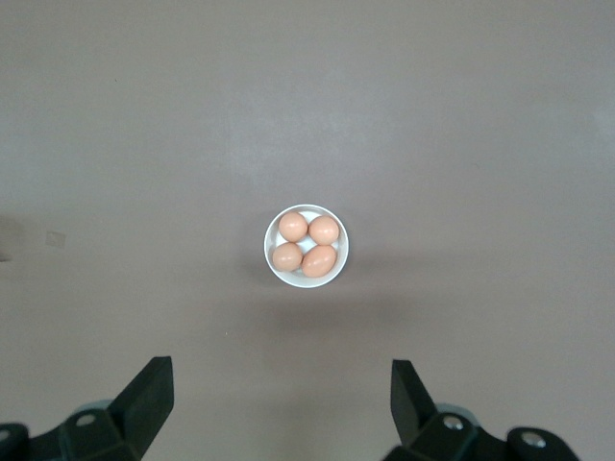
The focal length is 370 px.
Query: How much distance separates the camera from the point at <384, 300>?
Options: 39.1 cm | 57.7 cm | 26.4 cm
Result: 57.7 cm
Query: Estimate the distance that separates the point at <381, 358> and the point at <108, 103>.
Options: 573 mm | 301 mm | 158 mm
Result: 573 mm
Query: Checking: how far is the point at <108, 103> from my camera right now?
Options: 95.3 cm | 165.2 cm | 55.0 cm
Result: 55.0 cm
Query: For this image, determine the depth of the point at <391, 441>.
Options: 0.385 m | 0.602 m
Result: 0.602 m
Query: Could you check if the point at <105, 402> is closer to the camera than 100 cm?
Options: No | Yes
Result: Yes
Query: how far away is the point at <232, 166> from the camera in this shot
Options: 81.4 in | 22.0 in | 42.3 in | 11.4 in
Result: 22.0 in
